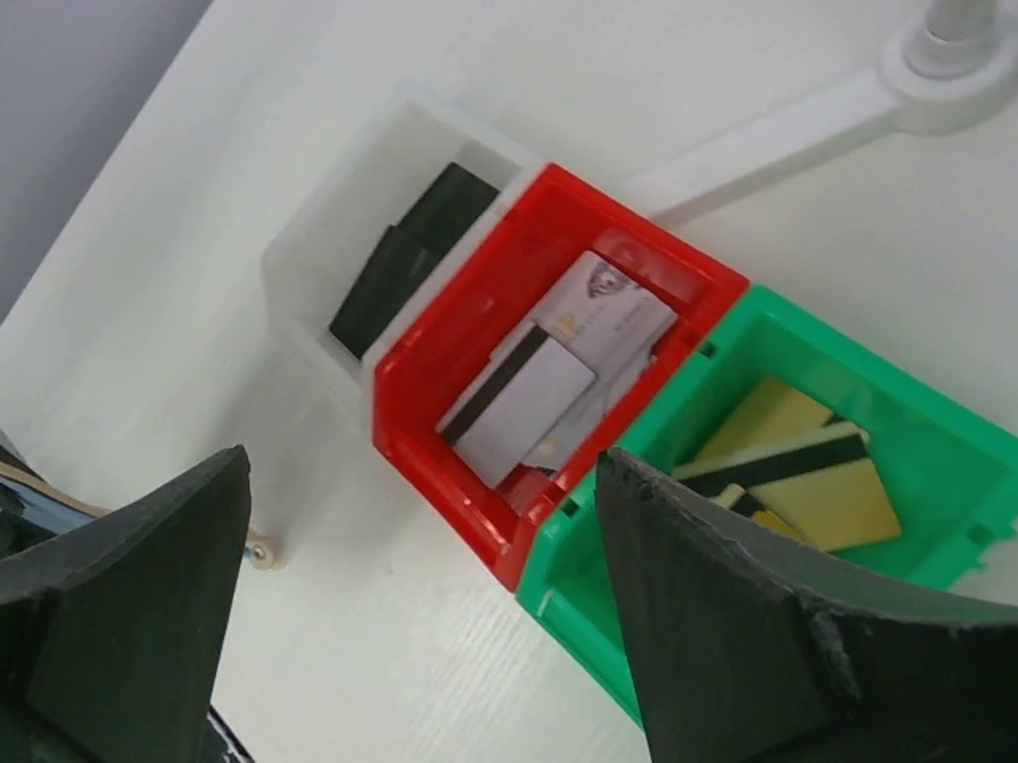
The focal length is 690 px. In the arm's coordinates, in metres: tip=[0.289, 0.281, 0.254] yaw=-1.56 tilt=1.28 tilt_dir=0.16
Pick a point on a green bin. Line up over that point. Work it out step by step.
Green bin: at (963, 472)
Spot straight below the gripper: (629, 565)
Gap right in the image ≈ 0.135 m
Gap up in the image ≈ 0.022 m
Image right, in the arm's axes = (cos(yaw), sin(yaw)) = (cos(-1.56), sin(-1.56)) = (0.011, -1.000)
Image up, in the arm's axes = (-sin(yaw), cos(yaw)) = (1.000, 0.011)
Move = gap right * image right + gap up * image up = 0.135 * (0.011, -1.000) + 0.022 * (1.000, 0.011) = (0.023, -0.135) m
New position = tip + move = (0.289, 0.281) + (0.023, -0.135) = (0.312, 0.146) m
Distance to move = sqrt(0.023^2 + (-0.135)^2) = 0.137 m
Already lined up (within 0.02 m)? 0.137 >= 0.02, so no
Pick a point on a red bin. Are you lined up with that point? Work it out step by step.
Red bin: at (563, 221)
Spot straight below the gripper: (629, 565)
Gap right in the image ≈ -0.007 m
Gap up in the image ≈ 0.174 m
Image right, in the arm's axes = (cos(yaw), sin(yaw)) = (cos(-1.56), sin(-1.56)) = (0.011, -1.000)
Image up, in the arm's axes = (-sin(yaw), cos(yaw)) = (1.000, 0.011)
Move = gap right * image right + gap up * image up = -0.007 * (0.011, -1.000) + 0.174 * (1.000, 0.011) = (0.174, 0.009) m
New position = tip + move = (0.289, 0.281) + (0.174, 0.009) = (0.463, 0.290) m
Distance to move = sqrt(0.174^2 + 0.009^2) = 0.174 m
Lined up (within 0.02 m)? 0.174 >= 0.02, so no
